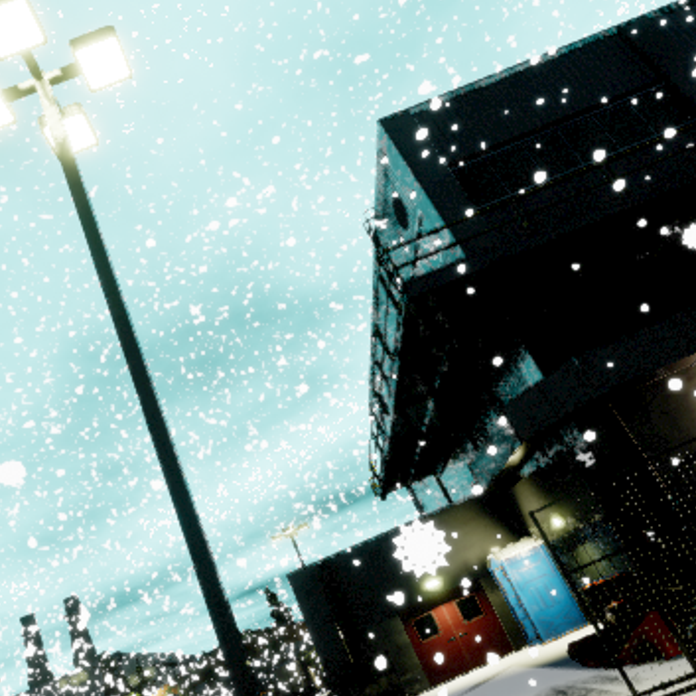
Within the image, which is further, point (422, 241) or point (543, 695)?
point (422, 241)

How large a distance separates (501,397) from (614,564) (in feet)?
17.9

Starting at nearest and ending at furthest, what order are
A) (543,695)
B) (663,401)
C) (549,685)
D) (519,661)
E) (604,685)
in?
(604,685), (543,695), (549,685), (663,401), (519,661)

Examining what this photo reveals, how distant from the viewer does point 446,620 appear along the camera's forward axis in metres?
21.0

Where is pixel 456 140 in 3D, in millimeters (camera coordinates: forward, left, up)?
(19652, -3058, 6035)

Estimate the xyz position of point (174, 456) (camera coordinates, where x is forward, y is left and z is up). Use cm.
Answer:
(612, 177, -110)

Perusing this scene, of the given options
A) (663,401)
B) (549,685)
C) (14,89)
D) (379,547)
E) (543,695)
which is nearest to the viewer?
(14,89)

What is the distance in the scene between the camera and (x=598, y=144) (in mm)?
19579

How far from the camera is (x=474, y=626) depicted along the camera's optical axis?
20921 mm

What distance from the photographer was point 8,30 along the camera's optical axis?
25.8 ft

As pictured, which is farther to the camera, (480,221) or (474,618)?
(474,618)

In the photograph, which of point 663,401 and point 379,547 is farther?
point 379,547

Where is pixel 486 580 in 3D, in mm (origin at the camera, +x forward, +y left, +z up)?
(21484, -4552, -7951)

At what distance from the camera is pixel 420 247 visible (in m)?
21.6

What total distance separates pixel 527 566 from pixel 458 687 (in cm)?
437

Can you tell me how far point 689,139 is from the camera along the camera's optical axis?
1941 cm

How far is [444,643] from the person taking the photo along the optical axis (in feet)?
67.8

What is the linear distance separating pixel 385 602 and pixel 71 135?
57.6 feet

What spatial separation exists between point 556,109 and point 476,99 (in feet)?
7.73

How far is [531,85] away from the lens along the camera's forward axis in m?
20.5

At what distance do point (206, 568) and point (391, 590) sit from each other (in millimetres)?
17135

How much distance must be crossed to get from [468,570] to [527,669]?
6744 millimetres

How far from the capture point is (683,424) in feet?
51.0
